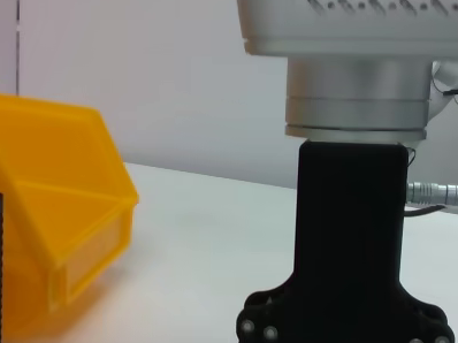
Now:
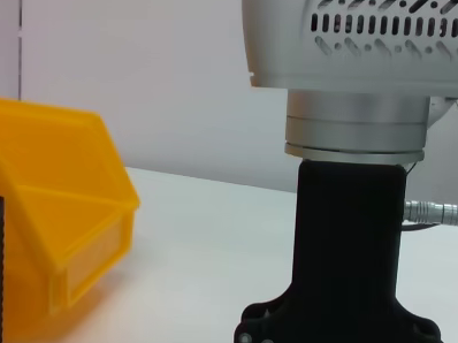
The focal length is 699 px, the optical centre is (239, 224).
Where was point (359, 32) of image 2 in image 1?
moved
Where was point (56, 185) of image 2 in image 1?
[55, 181]
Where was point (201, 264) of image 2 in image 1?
[201, 260]
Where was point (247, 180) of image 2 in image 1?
[246, 175]
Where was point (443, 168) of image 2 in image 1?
[441, 164]
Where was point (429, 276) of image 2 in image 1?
[429, 272]
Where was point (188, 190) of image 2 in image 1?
[186, 186]
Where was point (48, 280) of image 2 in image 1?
[47, 276]
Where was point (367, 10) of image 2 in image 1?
moved
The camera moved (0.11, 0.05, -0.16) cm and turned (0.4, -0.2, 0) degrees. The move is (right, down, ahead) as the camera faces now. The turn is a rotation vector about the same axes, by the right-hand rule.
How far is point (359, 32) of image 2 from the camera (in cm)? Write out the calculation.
Same point in image 1: it moved, so can't triangulate
Estimated depth ≈ 21.7 cm
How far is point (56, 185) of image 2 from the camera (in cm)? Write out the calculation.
Same point in image 1: (55, 181)
Lens distortion: small
Corrected for the turn = (55, 181) rotated by (-0.4, 0.2, 0) degrees = (58, 186)
Shift in x = 58 - 56 = 2 px, too small to triangulate
Estimated depth ≈ 51.0 cm
